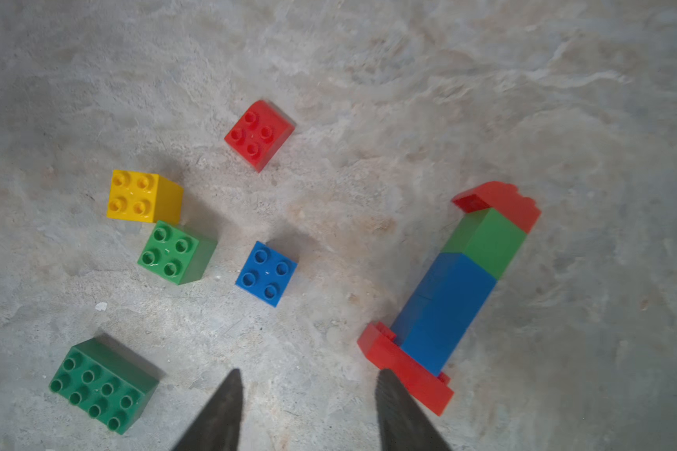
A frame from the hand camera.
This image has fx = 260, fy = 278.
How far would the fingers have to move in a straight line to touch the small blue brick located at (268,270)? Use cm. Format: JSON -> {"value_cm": 9.3}
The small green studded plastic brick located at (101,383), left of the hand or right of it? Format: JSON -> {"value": "left"}
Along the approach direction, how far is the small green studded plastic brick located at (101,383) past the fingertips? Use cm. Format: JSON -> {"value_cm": 6.0}
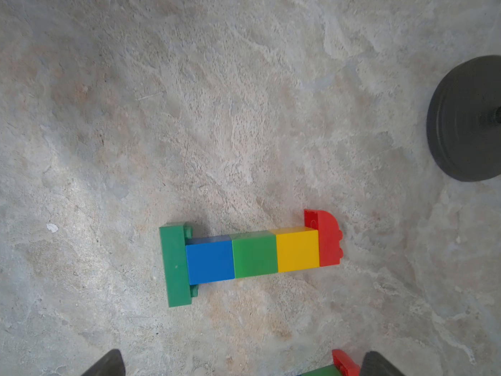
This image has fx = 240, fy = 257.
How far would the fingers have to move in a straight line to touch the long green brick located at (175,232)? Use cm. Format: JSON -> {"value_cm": 12.1}
